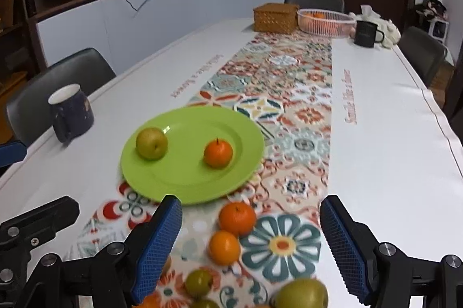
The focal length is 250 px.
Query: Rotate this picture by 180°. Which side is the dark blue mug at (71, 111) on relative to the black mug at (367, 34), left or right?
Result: right
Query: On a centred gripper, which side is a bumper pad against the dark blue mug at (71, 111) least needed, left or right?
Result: right
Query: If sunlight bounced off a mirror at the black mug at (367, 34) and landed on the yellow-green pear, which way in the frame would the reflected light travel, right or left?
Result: left
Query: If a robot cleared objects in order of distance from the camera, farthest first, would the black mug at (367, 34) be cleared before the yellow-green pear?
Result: yes
